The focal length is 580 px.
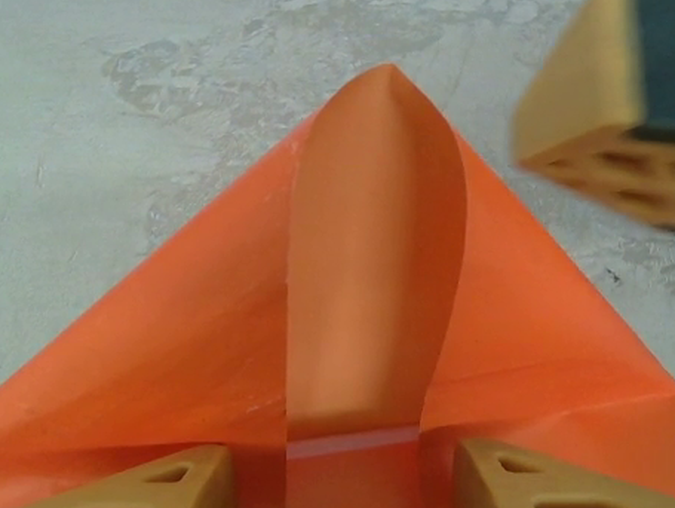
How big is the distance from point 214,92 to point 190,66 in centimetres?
3.3

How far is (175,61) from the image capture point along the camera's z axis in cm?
39.8

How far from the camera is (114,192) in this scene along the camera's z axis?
1.061ft

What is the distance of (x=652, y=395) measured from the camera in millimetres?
104

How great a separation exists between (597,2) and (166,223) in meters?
0.253

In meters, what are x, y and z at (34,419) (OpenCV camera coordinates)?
(-0.044, 0.024, 0.083)

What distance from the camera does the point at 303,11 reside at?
45.0 cm

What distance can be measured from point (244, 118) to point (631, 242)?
24.8cm

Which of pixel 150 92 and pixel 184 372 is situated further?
pixel 150 92

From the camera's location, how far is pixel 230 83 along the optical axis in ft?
1.277

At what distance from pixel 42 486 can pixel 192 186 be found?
259 millimetres

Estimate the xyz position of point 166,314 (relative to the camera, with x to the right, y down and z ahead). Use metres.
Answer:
(-0.024, 0.008, 0.081)

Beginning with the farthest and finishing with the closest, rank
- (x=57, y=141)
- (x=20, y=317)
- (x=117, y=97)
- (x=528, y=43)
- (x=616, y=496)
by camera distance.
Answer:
(x=528, y=43) → (x=117, y=97) → (x=57, y=141) → (x=20, y=317) → (x=616, y=496)

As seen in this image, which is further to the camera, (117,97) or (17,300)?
(117,97)

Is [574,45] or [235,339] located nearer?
[235,339]

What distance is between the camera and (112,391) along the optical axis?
0.083 meters

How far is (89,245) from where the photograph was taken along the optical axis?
30.0cm

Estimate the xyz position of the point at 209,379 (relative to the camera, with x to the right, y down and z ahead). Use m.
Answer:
(-0.018, 0.018, 0.084)

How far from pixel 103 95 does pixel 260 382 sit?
0.340m

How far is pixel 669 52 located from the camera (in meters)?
0.094

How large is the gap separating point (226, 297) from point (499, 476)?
0.145 ft

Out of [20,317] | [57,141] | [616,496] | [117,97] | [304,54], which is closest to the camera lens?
[616,496]

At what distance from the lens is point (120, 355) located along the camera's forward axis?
0.082 metres
